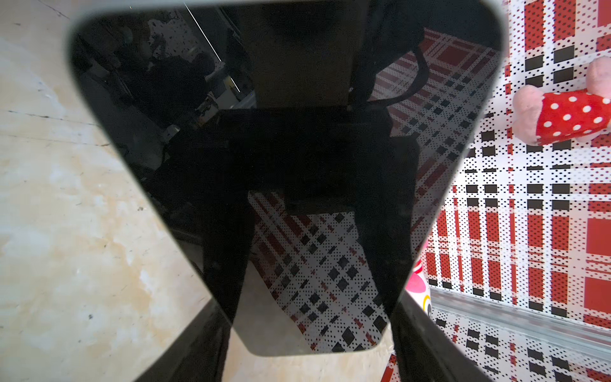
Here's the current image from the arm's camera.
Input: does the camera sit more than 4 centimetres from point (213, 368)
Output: Yes.
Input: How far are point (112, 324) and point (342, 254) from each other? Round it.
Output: Roughly 17 centimetres in a straight line.
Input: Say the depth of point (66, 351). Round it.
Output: 12 centimetres or so.
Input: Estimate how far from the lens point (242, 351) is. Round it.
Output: Point (242, 351) sits about 20 centimetres away.
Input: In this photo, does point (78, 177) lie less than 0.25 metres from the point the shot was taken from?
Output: Yes.
